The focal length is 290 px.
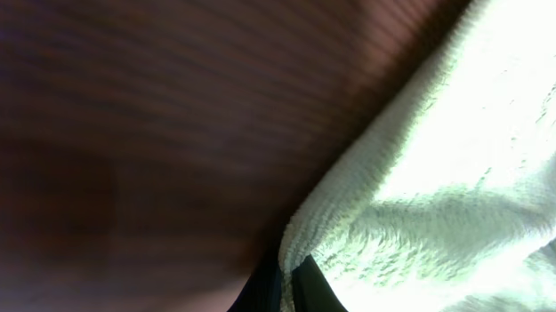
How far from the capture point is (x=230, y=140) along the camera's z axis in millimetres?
74

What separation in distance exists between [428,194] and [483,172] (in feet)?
0.150

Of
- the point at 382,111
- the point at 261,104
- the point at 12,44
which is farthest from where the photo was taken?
the point at 382,111

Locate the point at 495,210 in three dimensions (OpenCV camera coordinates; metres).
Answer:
(0.119, 0.030, 0.154)

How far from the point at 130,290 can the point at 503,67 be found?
0.165 metres

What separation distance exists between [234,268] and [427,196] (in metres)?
0.091

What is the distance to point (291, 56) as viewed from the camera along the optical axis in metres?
0.075

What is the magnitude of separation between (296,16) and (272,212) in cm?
5.6

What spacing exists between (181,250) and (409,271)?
0.101 meters

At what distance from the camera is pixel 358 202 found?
0.102 m

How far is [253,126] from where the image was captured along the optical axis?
3.01 inches

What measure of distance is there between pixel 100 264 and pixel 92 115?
0.035m

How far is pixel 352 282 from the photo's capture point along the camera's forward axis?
11.2 centimetres

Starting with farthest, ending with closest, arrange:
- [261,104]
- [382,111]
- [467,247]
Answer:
[467,247] → [382,111] → [261,104]

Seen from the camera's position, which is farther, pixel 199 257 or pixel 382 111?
pixel 382 111

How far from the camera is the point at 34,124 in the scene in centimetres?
5.1

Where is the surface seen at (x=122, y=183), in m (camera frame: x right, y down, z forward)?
(-0.033, 0.006, 0.062)

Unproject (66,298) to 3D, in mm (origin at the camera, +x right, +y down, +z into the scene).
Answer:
(-47, 32, 64)

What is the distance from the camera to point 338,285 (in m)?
0.110

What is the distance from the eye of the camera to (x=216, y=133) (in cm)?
7.1

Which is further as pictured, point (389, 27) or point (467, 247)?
point (467, 247)

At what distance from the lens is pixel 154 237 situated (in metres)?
0.071

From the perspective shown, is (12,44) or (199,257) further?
(199,257)
